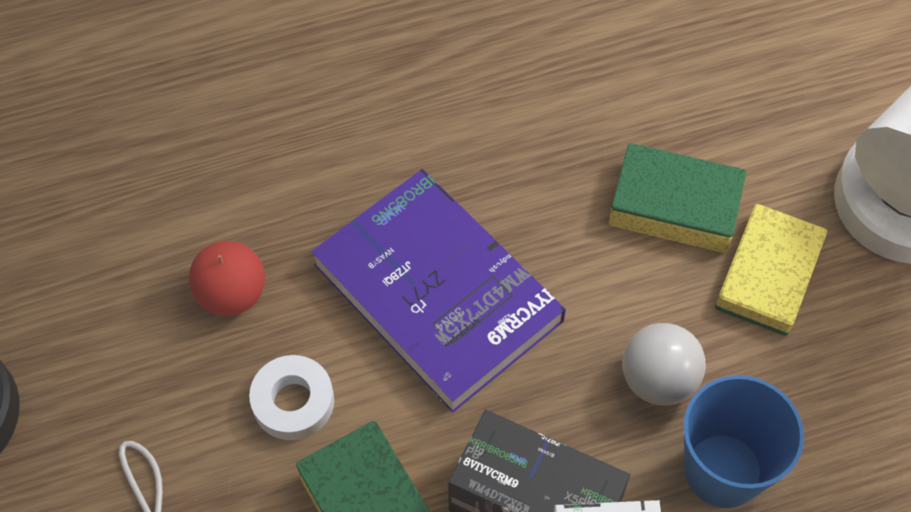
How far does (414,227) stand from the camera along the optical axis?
1177 mm

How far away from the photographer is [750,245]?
1.168m

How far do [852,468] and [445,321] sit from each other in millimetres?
350

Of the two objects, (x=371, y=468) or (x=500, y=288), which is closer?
(x=371, y=468)

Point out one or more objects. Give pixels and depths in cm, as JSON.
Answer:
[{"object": "book", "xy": [438, 289], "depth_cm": 114.9}, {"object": "cup", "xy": [739, 439], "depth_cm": 110.7}]

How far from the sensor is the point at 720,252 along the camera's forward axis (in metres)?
1.191

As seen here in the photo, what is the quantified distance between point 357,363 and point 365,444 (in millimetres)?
93

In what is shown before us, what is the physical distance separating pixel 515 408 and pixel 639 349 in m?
0.116

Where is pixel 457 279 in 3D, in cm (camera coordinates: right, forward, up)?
(0.2, 115.3, -2.0)

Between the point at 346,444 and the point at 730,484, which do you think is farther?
the point at 346,444

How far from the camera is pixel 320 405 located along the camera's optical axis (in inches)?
43.61

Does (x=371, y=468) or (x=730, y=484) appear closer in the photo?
(x=730, y=484)

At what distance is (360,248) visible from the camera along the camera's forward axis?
1168 millimetres

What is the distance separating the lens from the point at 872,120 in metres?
1.257

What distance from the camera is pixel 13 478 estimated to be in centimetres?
110.0

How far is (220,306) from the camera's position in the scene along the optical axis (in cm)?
112.9

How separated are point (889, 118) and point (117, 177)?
0.668 m

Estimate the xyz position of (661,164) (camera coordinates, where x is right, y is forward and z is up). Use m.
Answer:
(0.180, 1.195, 0.080)
